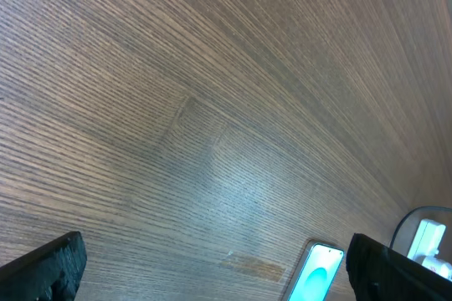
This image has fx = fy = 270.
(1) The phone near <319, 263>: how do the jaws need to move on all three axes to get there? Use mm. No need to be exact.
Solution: 109 mm to the right, then 170 mm down, then 142 mm forward
